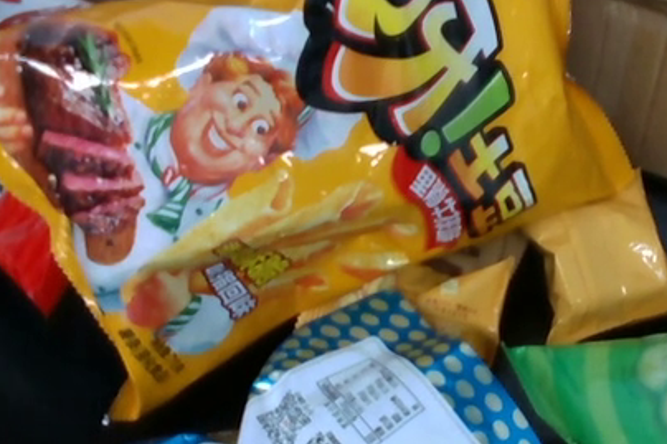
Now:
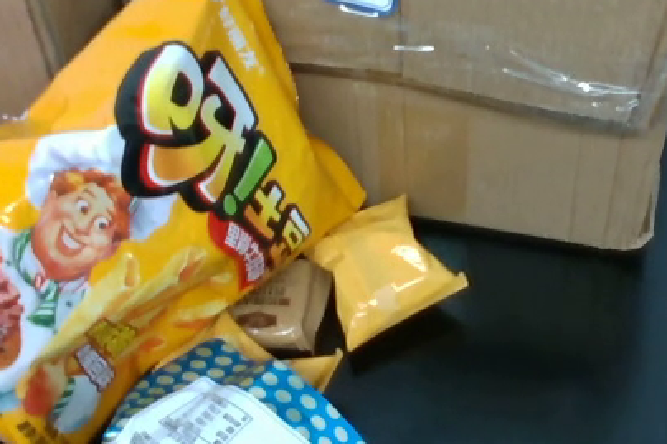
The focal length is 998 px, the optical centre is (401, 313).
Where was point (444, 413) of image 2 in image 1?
hidden
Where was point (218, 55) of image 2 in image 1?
out of view
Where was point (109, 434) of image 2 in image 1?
[259, 385]
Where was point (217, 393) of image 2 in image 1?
[387, 364]
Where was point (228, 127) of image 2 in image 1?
[457, 48]
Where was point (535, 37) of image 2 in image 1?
out of view
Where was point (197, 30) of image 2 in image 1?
out of view
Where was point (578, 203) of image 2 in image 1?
out of view
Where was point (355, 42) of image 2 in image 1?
out of view
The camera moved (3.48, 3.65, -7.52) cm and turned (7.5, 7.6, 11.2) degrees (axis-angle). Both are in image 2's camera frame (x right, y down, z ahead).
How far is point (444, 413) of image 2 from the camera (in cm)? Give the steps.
Match in image 1: hidden, so can't triangulate
Depth ≈ 49.3 cm
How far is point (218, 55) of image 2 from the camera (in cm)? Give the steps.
Match in image 1: out of view, so can't triangulate
Depth ≈ 46.1 cm
